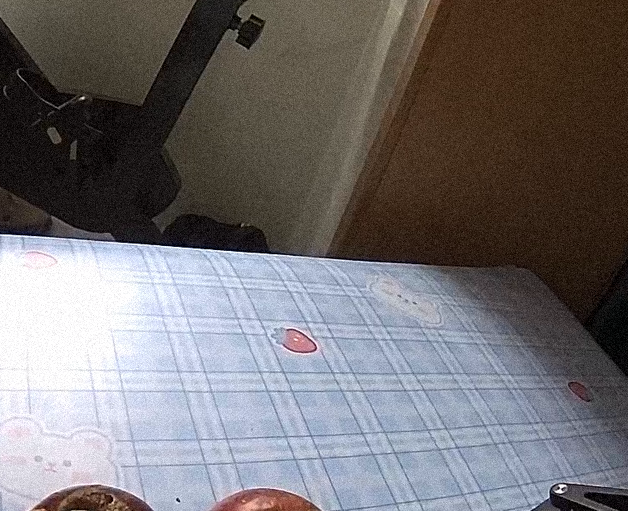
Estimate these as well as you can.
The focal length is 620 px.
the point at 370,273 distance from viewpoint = 52.3cm.
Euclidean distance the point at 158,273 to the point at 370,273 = 18.9cm.
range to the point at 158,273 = 41.4cm.
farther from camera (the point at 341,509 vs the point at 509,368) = The point at 509,368.
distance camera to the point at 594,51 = 56.3cm.
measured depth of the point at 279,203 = 136.4cm.
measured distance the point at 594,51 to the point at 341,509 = 51.7cm.
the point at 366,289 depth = 49.7cm.
